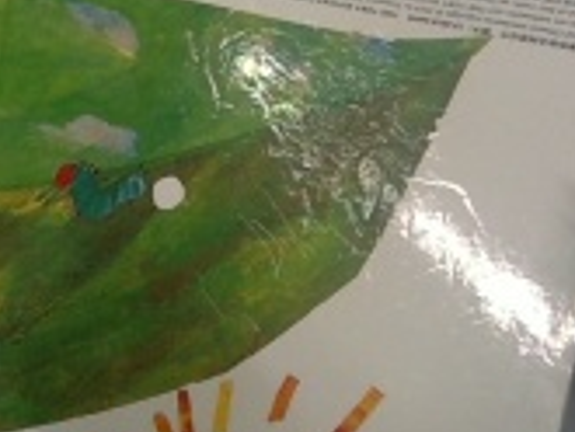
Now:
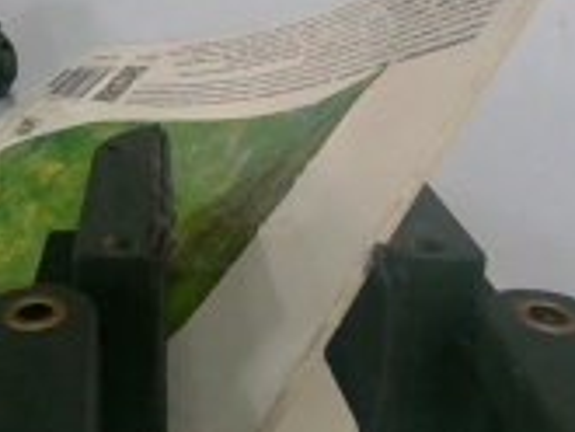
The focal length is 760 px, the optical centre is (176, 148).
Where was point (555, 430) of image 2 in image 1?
on the gripper
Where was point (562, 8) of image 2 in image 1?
out of view
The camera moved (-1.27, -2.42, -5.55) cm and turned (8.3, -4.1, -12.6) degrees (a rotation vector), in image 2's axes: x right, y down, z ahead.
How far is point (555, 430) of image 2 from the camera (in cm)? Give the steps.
Match in image 1: it moves with the camera, so can't triangulate
Estimated depth: about 5.6 cm
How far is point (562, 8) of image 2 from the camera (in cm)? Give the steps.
Match in image 1: out of view, so can't triangulate
Estimated depth: about 24.1 cm
